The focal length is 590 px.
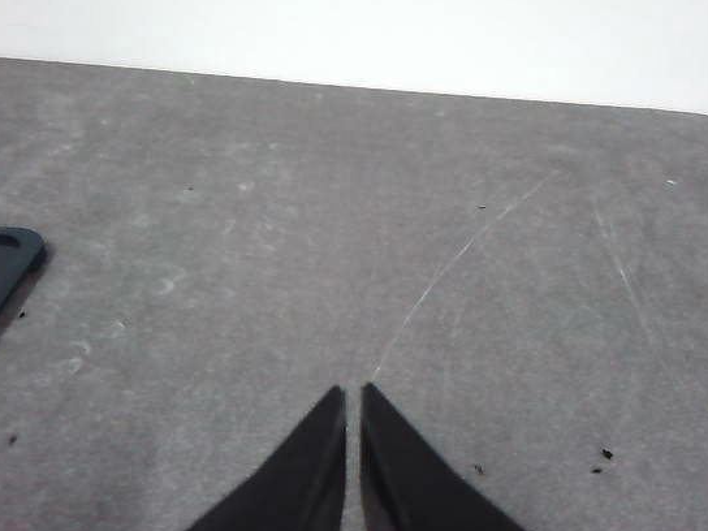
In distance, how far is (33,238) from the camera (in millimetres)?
352

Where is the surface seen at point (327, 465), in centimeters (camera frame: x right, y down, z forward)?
(-0.4, 3.1, 9.1)

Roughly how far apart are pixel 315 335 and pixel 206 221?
138mm

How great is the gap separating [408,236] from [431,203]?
56 millimetres

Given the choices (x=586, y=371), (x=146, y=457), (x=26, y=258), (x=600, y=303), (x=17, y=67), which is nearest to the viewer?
(x=146, y=457)

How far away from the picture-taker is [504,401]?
0.29 meters

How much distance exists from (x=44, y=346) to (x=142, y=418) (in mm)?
72

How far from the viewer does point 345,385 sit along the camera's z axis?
289 millimetres

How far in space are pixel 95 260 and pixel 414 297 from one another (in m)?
0.19

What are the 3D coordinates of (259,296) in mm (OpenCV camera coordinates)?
(-55, 18, 342)

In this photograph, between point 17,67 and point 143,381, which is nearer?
point 143,381

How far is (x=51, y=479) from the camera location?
0.23 metres

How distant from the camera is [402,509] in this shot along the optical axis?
0.08 meters

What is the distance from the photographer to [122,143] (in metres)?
0.50

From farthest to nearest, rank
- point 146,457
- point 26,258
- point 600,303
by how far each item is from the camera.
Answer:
point 600,303
point 26,258
point 146,457

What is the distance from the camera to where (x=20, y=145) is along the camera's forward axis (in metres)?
0.47

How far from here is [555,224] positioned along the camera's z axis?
447mm

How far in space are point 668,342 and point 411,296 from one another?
0.488 feet

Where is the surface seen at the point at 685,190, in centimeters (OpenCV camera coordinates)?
(29.1, -6.6, 52.1)

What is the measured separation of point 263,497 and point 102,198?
0.39 metres

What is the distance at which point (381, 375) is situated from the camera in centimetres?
29.7

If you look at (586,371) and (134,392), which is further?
(586,371)

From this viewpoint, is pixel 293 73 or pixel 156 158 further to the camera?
pixel 293 73
